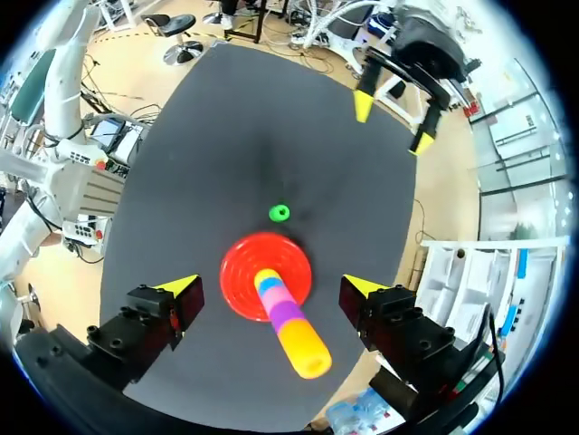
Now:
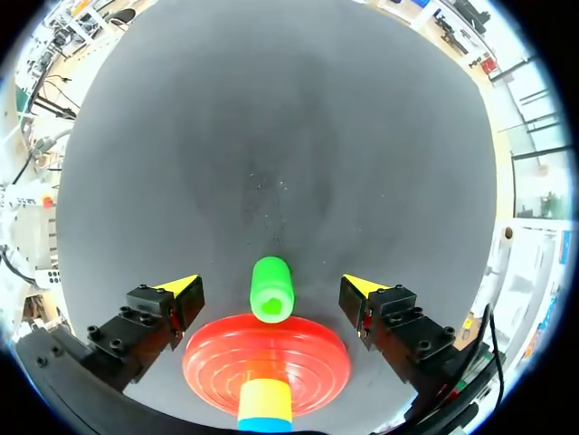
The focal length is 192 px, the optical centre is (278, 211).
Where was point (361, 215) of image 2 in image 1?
[316, 196]
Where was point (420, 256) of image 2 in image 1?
[345, 220]
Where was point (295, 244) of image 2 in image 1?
[289, 203]
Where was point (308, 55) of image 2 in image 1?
[304, 126]
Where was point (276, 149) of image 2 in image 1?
[286, 167]
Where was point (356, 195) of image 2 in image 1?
[315, 188]
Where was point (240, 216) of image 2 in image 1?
[270, 189]
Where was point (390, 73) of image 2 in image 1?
[342, 137]
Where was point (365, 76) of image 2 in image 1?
[328, 139]
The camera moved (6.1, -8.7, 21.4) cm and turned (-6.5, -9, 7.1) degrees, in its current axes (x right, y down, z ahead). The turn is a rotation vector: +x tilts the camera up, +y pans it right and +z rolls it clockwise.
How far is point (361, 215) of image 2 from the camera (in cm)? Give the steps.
Same point in image 1: (316, 196)
Lens distortion: too large to triangulate
Depth by eye ≈ 14.2 cm
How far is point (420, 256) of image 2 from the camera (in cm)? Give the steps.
Same point in image 1: (345, 220)
Lens distortion: too large to triangulate
Depth by eye ≈ 14.5 cm
